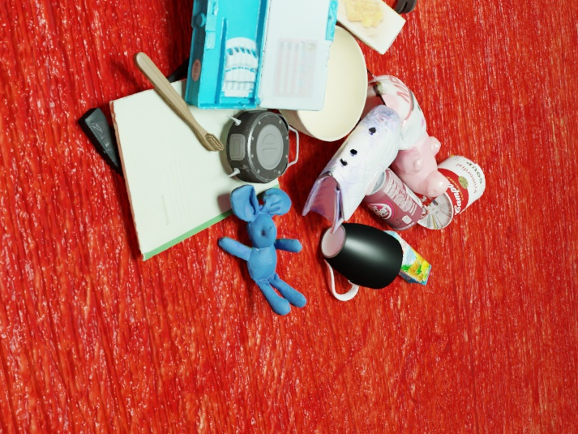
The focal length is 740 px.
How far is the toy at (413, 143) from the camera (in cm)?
113.1
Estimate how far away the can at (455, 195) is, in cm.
123.6
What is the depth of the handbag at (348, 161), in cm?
101.9
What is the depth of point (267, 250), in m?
0.903
